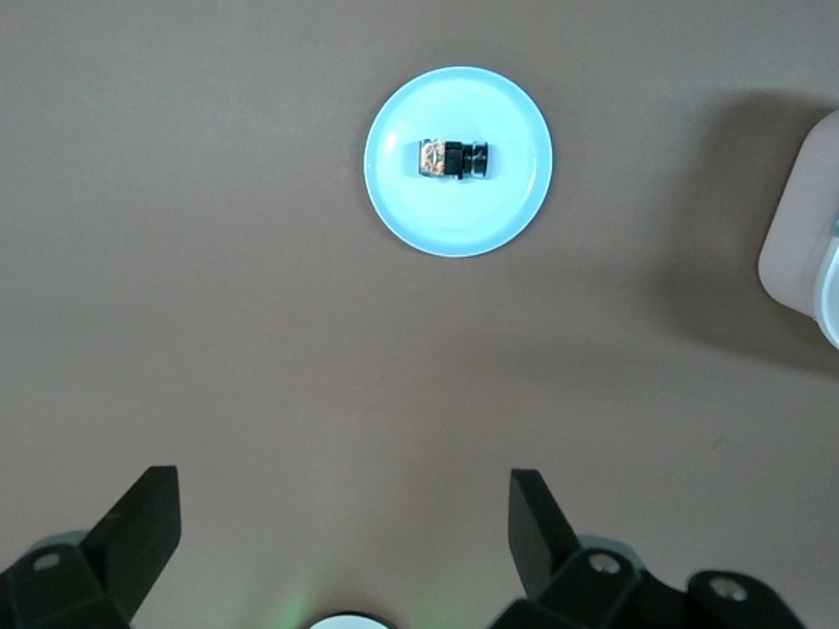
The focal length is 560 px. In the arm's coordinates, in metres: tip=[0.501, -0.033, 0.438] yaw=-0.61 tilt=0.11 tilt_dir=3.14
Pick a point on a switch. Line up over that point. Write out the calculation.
Switch: at (451, 160)
Where the gripper would land: (408, 283)
Offset right in the image ≈ 0.044 m
Offset up in the image ≈ 0.125 m
Image right, in the arm's axes = (cos(yaw), sin(yaw)) = (cos(-0.61), sin(-0.61)) = (0.820, -0.573)
Image up, in the arm's axes = (-sin(yaw), cos(yaw)) = (0.573, 0.820)
Move = offset right × image right + offset up × image up = 0.044 × (0.820, -0.573) + 0.125 × (0.573, 0.820) = (0.108, 0.077) m
Goal = tip + move = (0.501, -0.033) + (0.108, 0.077) = (0.609, 0.044) m
Length of the move = √(0.108² + 0.077²) = 0.133 m
Lined up before moving (within 0.02 m)? 0.133 ≥ 0.02, so no
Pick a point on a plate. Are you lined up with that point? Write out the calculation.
Plate: at (464, 223)
Where the gripper would land: (408, 283)
Offset right in the image ≈ 0.059 m
Offset up in the image ≈ 0.062 m
Image right, in the arm's axes = (cos(yaw), sin(yaw)) = (cos(-0.61), sin(-0.61)) = (0.820, -0.573)
Image up, in the arm's axes = (-sin(yaw), cos(yaw)) = (0.573, 0.820)
Move = offset right × image right + offset up × image up = 0.059 × (0.820, -0.573) + 0.062 × (0.573, 0.820) = (0.084, 0.017) m
Goal = tip + move = (0.501, -0.033) + (0.084, 0.017) = (0.585, -0.016) m
Length of the move = √(0.084² + 0.017²) = 0.086 m
Lined up (within 0.02 m)? 0.086 ≥ 0.02, so no
